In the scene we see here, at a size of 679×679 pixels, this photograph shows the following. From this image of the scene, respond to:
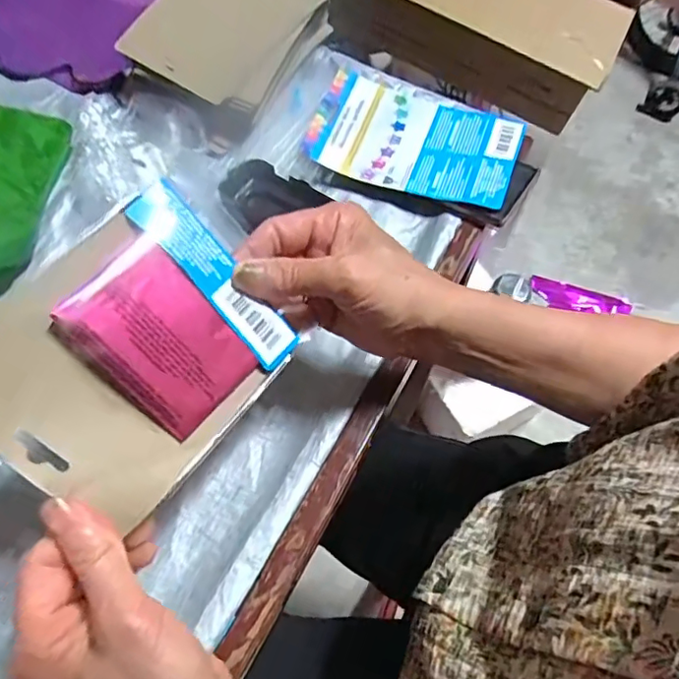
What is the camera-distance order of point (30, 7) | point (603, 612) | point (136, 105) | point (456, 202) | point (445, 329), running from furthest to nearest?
point (30, 7)
point (136, 105)
point (456, 202)
point (445, 329)
point (603, 612)

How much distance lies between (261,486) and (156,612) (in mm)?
143

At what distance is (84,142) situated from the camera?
0.49 metres

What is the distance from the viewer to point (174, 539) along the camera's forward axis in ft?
1.23

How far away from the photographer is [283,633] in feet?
1.78

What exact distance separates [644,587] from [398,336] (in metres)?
0.18

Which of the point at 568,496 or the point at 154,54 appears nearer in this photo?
the point at 568,496

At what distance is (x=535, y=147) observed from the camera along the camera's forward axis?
5.032ft

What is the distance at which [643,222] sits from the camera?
1.46 meters

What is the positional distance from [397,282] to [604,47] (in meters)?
0.84

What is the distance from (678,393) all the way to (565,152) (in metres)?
1.37

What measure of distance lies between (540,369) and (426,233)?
0.18 meters

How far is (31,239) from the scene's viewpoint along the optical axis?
1.573 ft

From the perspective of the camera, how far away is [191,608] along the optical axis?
348mm

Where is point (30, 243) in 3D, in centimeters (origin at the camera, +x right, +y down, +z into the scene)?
(-24.8, -7.6, 47.8)

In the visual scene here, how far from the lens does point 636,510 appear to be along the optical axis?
0.848 ft

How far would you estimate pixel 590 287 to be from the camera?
1377 millimetres

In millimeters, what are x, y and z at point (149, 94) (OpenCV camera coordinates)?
(-168, -215, 533)

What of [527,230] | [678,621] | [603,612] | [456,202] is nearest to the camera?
[678,621]

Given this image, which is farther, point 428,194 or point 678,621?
point 428,194

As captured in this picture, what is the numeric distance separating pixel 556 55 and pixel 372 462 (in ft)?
2.40

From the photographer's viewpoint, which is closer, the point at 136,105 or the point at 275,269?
the point at 275,269

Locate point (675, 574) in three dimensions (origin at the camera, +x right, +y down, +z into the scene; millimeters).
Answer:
(141, 98, 223)
